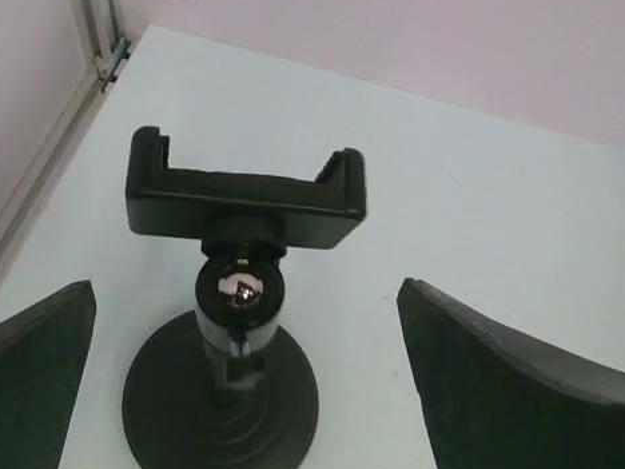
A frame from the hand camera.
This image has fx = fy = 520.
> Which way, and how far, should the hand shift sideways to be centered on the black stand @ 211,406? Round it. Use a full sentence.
The TCP must translate sideways to align with the black stand @ 211,406, by 0.02 m left.
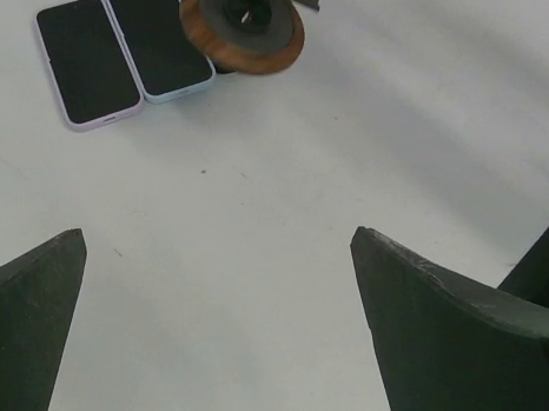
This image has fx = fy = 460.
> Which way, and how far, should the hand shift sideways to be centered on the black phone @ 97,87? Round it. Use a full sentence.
The TCP must translate sideways to align with the black phone @ 97,87, by 0.12 m left.
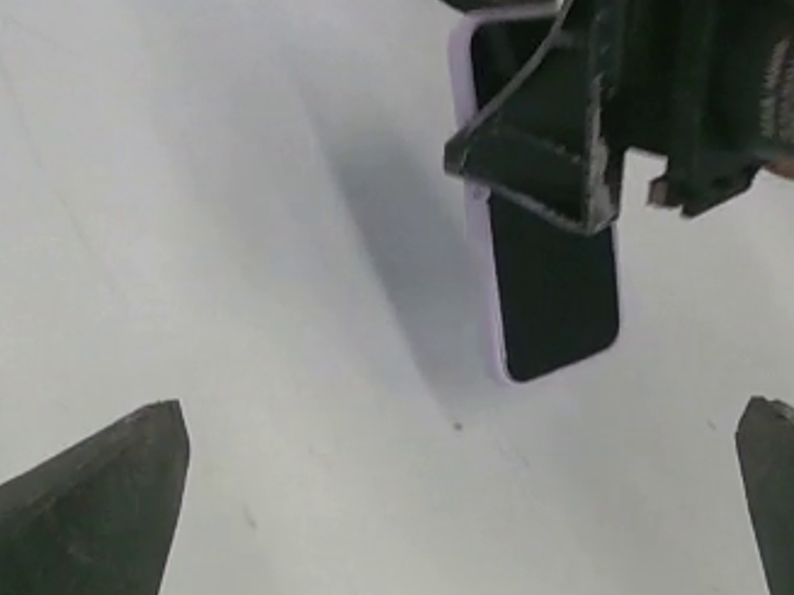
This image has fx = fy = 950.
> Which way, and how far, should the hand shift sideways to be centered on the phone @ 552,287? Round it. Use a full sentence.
The TCP must translate sideways to align with the phone @ 552,287, by 0.03 m right.
